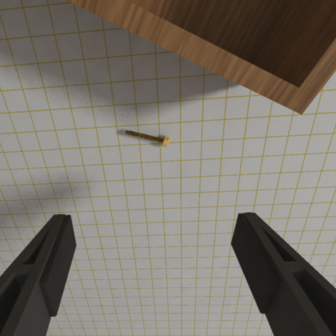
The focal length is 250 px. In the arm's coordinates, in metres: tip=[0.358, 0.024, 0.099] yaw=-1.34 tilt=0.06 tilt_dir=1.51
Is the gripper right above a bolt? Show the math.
Bolt: pixel (149, 137)
Going straight down, the gripper lands at: (154, 146)
Gap right in the picture ≈ -0.003 m
Gap up in the picture ≈ 0.009 m
Picture right, in the arm's axes = (cos(yaw), sin(yaw)) = (cos(-1.34), sin(-1.34)) = (0.229, -0.973)
Picture up, in the arm's axes = (-sin(yaw), cos(yaw)) = (0.973, 0.229)
Move = gap right · picture right + gap up · picture up = -0.003 · (0.229, -0.973) + 0.009 · (0.973, 0.229) = (0.008, 0.005) m
New position = tip + move = (0.358, 0.024) + (0.008, 0.005) = (0.366, 0.029) m
Distance to move = √(0.008² + 0.005²) = 0.009 m
Lined up (within 0.02 m)? 0.009 < 0.02, so yes
